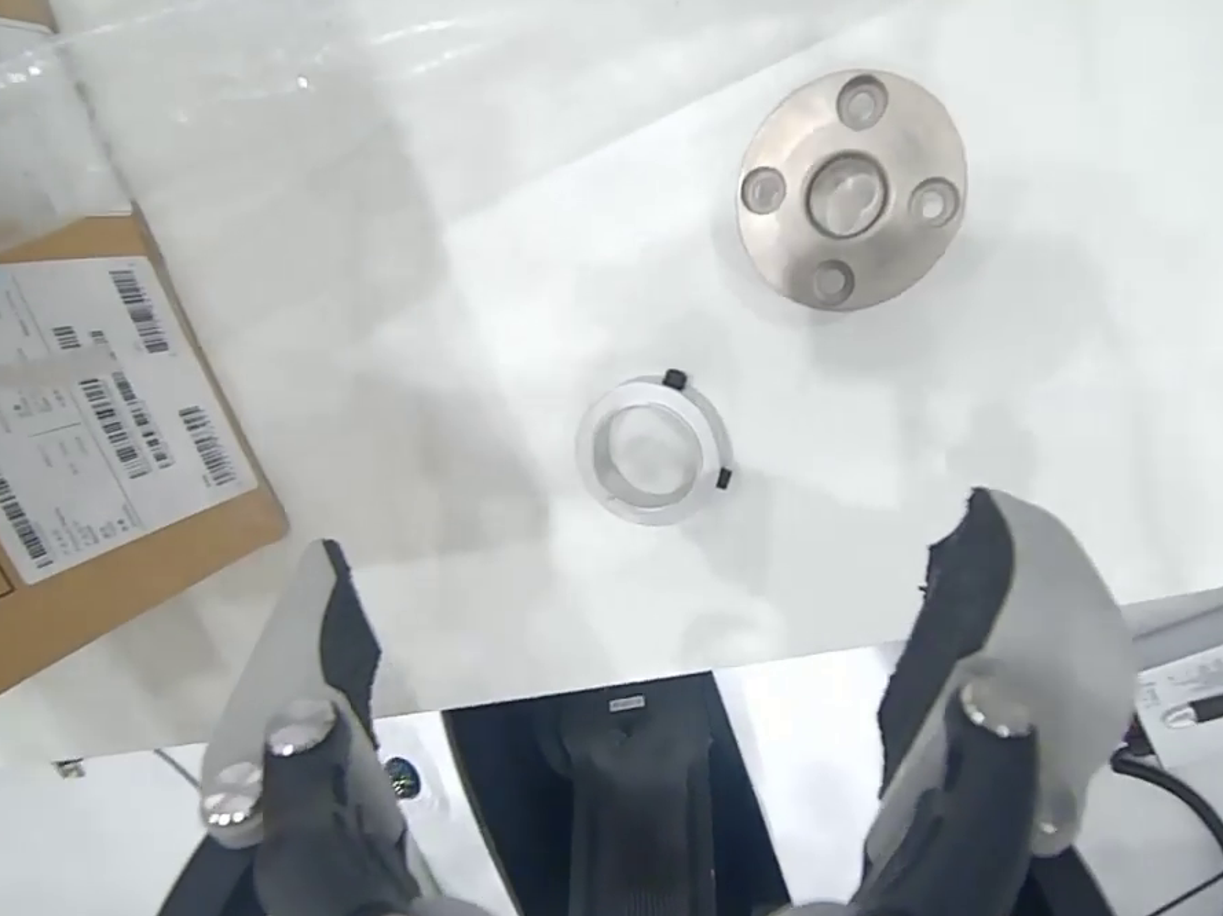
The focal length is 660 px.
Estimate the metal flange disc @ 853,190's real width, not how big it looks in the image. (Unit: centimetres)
5.7 centimetres
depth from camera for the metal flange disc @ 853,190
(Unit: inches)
6.4 inches
